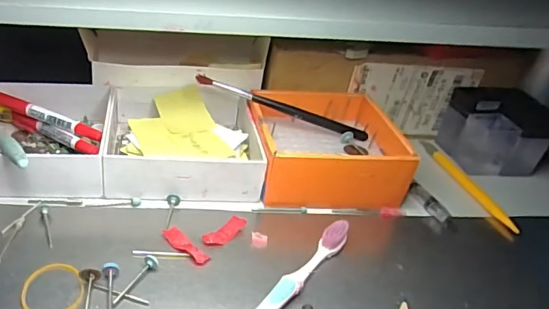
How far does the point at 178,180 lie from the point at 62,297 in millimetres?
132

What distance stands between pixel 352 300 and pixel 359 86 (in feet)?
0.78

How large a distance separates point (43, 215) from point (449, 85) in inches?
15.90

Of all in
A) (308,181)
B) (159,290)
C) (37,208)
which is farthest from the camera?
(308,181)

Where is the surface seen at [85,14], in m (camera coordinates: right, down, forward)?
(-0.199, -0.148, 0.468)

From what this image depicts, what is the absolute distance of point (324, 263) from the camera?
0.34 metres

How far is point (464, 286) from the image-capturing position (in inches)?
13.85

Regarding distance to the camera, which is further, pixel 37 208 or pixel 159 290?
pixel 37 208

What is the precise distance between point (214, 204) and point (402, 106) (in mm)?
235

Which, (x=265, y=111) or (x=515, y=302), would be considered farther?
(x=265, y=111)

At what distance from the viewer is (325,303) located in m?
0.31

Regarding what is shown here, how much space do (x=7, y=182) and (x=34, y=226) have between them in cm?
4.9

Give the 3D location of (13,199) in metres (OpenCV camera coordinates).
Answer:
(-0.210, 0.036, 0.339)

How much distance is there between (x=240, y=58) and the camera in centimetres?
54.2

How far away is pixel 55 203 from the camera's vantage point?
340 mm

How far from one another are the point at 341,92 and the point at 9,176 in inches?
12.58

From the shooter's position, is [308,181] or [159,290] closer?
[159,290]

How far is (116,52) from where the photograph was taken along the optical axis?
0.50 m

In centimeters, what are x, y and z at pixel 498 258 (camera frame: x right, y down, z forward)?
(16.8, 8.2, 40.0)

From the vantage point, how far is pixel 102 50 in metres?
0.49

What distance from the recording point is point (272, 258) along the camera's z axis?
0.33 m

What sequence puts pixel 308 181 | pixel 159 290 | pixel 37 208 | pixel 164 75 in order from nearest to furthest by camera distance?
pixel 159 290
pixel 37 208
pixel 308 181
pixel 164 75

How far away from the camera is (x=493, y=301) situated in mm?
345
